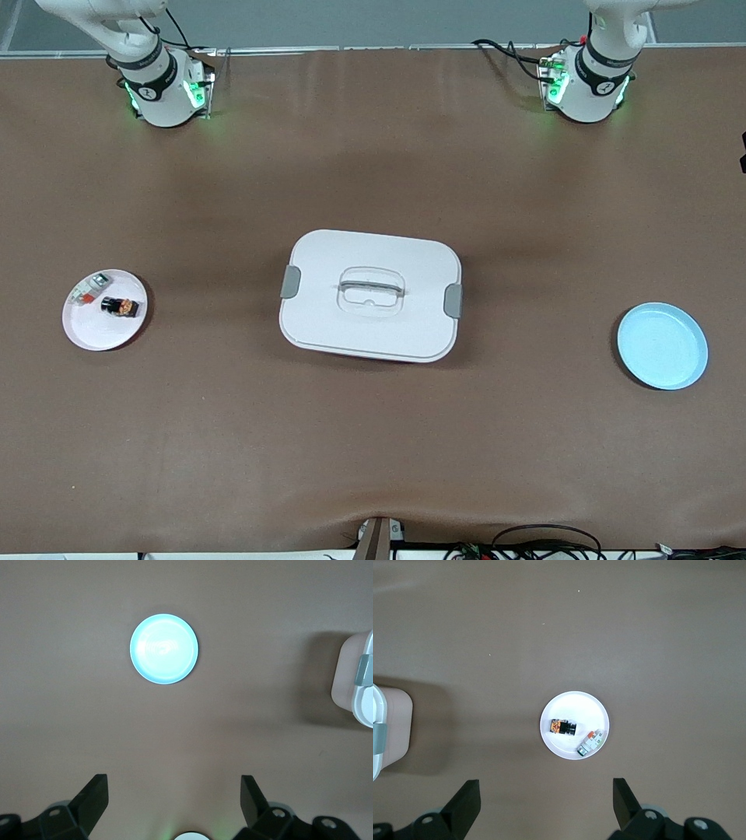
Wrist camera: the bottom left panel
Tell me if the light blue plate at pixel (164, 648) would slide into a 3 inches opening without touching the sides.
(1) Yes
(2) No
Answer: (2)
